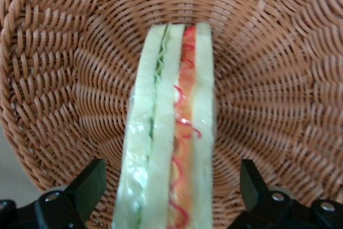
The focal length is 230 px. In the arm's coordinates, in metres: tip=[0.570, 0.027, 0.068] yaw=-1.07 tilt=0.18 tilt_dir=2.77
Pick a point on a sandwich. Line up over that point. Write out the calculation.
Sandwich: pixel (172, 139)
Going straight down, the gripper lands at: (186, 128)
Offset right in the picture ≈ 0.005 m (as if seen from straight overhead; perspective puts the point's pixel left of the landing spot)
Offset up in the picture ≈ 0.032 m (as if seen from straight overhead; perspective puts the point's pixel below the landing spot)
Picture right, in the arm's axes = (cos(yaw), sin(yaw)) = (cos(-1.07), sin(-1.07)) = (0.480, -0.877)
Picture up, in the arm's axes = (-sin(yaw), cos(yaw)) = (0.877, 0.480)
Move = offset right × picture right + offset up × picture up = 0.005 × (0.480, -0.877) + 0.032 × (0.877, 0.480) = (0.030, 0.011) m
Goal = tip + move = (0.570, 0.027) + (0.030, 0.011) = (0.600, 0.038) m
Length of the move = √(0.030² + 0.011²) = 0.032 m
Already lined up (within 0.02 m)? 0.032 ≥ 0.02, so no
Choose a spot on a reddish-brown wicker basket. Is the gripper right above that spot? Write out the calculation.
Reddish-brown wicker basket: pixel (297, 62)
Going straight down, the gripper lands at: (186, 128)
Offset right in the picture ≈ 0.093 m
Offset up in the picture ≈ 0.063 m
Picture right, in the arm's axes = (cos(yaw), sin(yaw)) = (cos(-1.07), sin(-1.07)) = (0.480, -0.877)
Picture up, in the arm's axes = (-sin(yaw), cos(yaw)) = (0.877, 0.480)
Move = offset right × picture right + offset up × picture up = 0.093 × (0.480, -0.877) + 0.063 × (0.877, 0.480) = (0.100, -0.051) m
Goal = tip + move = (0.570, 0.027) + (0.100, -0.051) = (0.670, -0.024) m
Length of the move = √(0.100² + (-0.051)²) = 0.112 m
Lined up (within 0.02 m)? 0.112 ≥ 0.02, so no
